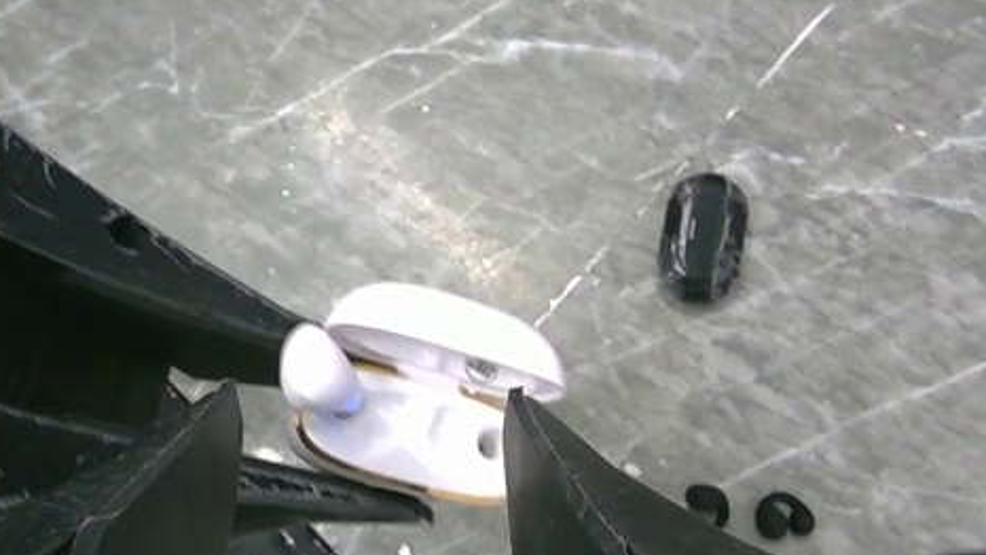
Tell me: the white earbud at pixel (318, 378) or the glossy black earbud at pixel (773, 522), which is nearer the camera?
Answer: the white earbud
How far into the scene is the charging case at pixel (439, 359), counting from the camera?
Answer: approx. 17.7 centimeters
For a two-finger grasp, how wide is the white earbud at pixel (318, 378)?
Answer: approx. 1.5 centimeters
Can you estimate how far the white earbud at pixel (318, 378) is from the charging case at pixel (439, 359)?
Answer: approx. 2.9 centimeters
